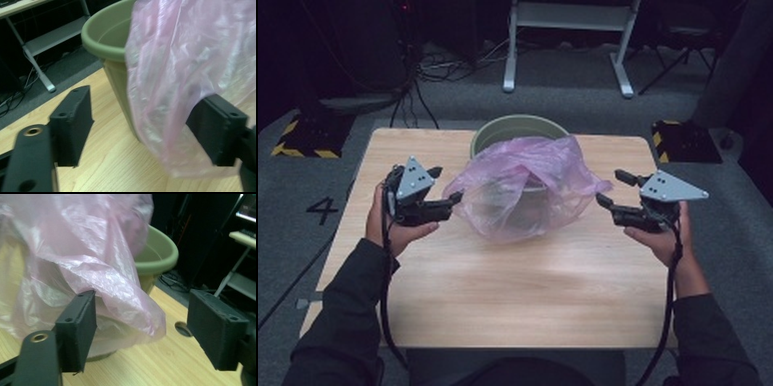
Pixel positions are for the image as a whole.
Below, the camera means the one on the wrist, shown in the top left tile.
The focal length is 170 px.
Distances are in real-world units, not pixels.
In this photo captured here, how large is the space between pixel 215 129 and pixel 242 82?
0.041 m

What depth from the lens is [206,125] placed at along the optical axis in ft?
0.272

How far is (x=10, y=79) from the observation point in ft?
4.765

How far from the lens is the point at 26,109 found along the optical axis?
1.523m

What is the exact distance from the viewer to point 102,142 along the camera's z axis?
1.062 ft

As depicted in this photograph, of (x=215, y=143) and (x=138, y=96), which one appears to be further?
(x=138, y=96)

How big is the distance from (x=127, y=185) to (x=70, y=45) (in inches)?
86.55

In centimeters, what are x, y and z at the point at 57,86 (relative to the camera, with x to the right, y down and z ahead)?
(-69.6, -9.0, 169.3)

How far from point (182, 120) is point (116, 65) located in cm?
10.4

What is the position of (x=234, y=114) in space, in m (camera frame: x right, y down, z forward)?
(0.044, 0.008, 0.071)

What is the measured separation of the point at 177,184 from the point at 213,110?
0.697 ft

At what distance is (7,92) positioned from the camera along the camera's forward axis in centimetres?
156.6

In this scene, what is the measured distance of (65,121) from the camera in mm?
74

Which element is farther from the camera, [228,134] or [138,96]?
[138,96]

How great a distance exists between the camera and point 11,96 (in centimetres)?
169.2

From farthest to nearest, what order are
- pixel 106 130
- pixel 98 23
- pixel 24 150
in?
1. pixel 106 130
2. pixel 98 23
3. pixel 24 150

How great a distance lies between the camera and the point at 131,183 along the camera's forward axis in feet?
0.855
